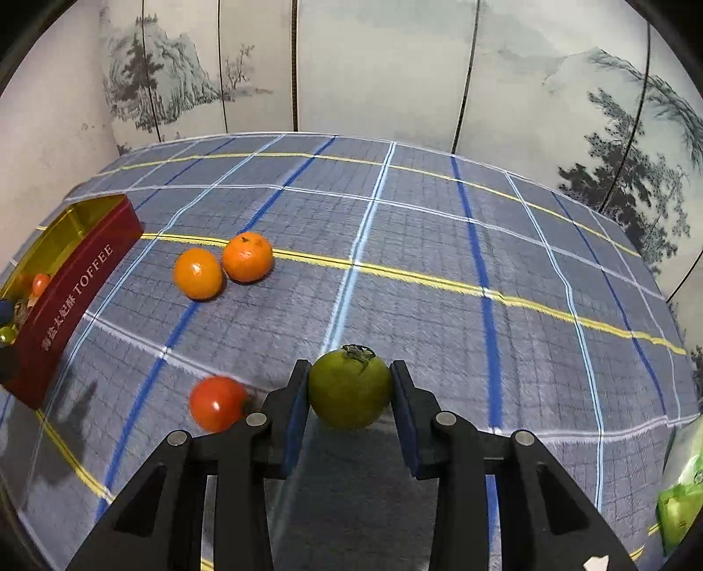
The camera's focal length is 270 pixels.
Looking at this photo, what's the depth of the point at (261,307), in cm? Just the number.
17.3
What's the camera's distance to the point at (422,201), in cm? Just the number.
27.6
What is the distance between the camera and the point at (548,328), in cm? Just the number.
17.1
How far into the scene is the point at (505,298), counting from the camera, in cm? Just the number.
18.9
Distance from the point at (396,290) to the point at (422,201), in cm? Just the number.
14.2
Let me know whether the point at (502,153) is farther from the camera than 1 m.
No
